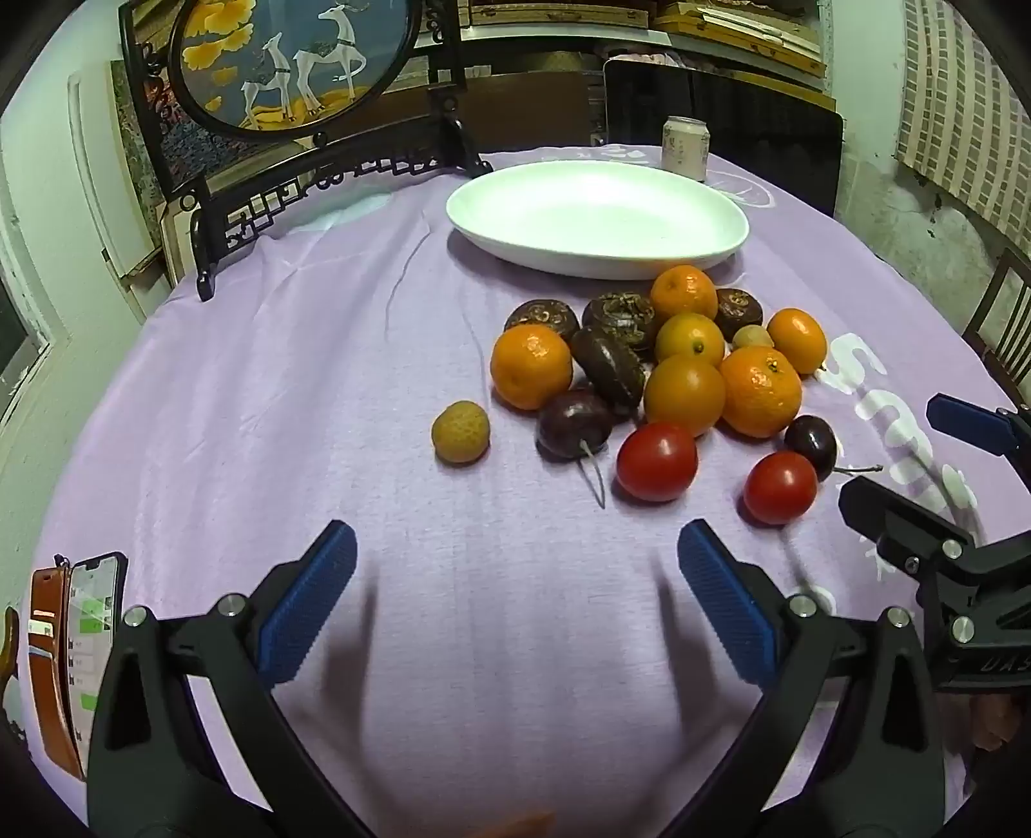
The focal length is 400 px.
Q1. What would you say the width of the lone lychee is (millimeters)? No need to be exact.
A1. roughly 25 mm

Q2. quick check: the drink can or the empty white plate closer to cam?
A2. the empty white plate

Q3. How far do you reckon the empty white plate seen at (597, 216) is from the drink can seen at (687, 149) (millimeters)? No need to be exact.
A3. roughly 233 mm

